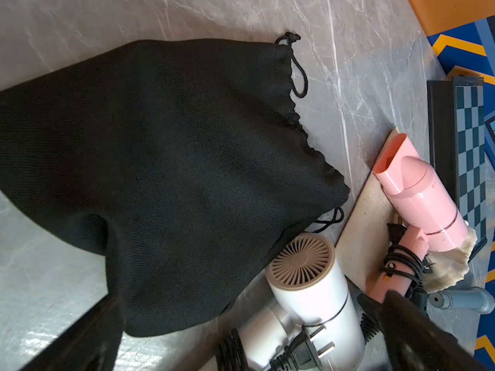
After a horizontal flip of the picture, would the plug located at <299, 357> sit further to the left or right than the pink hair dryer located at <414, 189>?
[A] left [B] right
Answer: [B] right
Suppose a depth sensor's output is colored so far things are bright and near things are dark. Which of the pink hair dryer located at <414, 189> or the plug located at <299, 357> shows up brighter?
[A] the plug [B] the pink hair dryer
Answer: [B] the pink hair dryer
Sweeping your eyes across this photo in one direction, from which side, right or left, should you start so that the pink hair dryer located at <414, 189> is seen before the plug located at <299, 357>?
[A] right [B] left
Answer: [A] right
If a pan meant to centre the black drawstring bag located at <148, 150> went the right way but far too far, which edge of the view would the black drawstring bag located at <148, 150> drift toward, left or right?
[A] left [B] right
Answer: [B] right
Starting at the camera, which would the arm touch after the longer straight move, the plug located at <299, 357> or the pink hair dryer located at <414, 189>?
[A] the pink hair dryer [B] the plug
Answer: [A] the pink hair dryer
